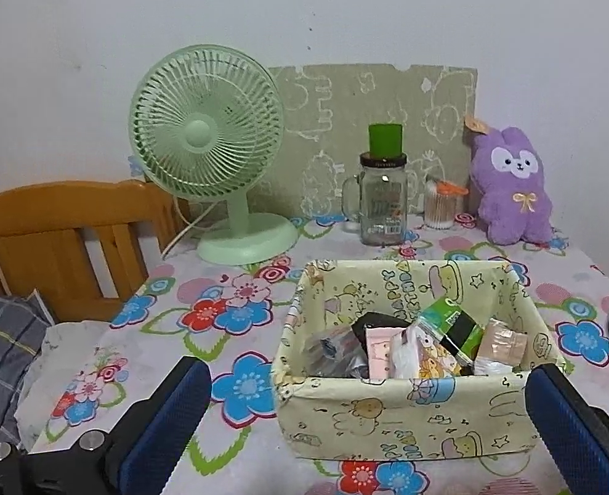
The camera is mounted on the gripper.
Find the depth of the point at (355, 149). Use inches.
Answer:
The point at (355, 149) sits 26.1 in from the camera.
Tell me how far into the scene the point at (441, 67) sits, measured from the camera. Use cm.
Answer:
The point at (441, 67) has a depth from the camera of 57.8 cm.
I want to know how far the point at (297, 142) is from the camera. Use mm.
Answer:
Seen from the camera, the point at (297, 142) lies at a depth of 666 mm.
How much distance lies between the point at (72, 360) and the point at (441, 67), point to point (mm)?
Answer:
As the crow flies, the point at (72, 360) to the point at (441, 67) is 790 mm.
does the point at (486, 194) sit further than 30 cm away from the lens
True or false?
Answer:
true
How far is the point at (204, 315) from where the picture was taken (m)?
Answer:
The point at (204, 315) is at a depth of 0.456 m.
